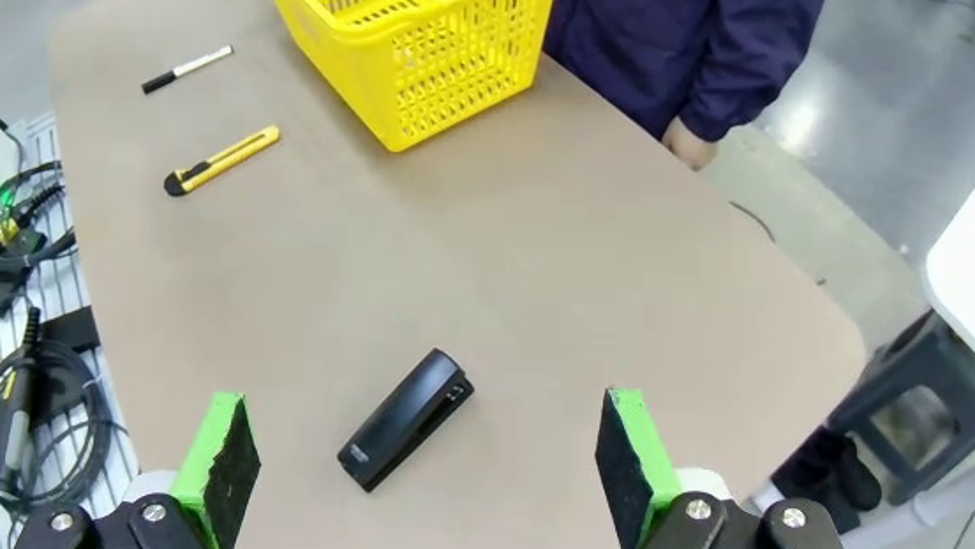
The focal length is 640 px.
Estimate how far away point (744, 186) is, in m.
1.71
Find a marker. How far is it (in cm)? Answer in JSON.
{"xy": [180, 71], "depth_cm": 82.7}
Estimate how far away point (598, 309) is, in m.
0.53
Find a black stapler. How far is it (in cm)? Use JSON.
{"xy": [436, 389], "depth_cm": 45.4}
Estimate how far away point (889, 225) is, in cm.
156.4
